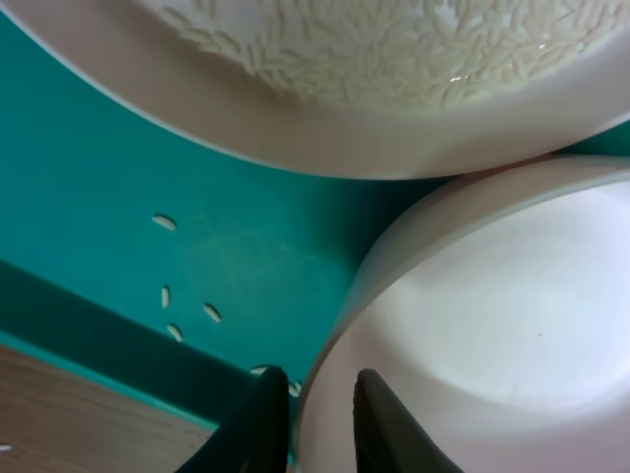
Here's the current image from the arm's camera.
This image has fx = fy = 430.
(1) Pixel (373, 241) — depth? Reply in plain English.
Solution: Seen from the camera, pixel (373, 241) lies at a depth of 0.119 meters.
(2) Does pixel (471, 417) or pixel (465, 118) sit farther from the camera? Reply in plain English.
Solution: Ranking pixel (471, 417) and pixel (465, 118) by depth, the farther comes out as pixel (471, 417).
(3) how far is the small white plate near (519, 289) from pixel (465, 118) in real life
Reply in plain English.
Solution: The small white plate near (519, 289) lies at a distance from pixel (465, 118) of about 0.052 meters.
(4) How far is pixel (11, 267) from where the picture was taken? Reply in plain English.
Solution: Measured from the camera, pixel (11, 267) is 0.130 meters away.
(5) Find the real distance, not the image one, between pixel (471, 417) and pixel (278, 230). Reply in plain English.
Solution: Going straight from pixel (471, 417) to pixel (278, 230) covers 0.085 meters.
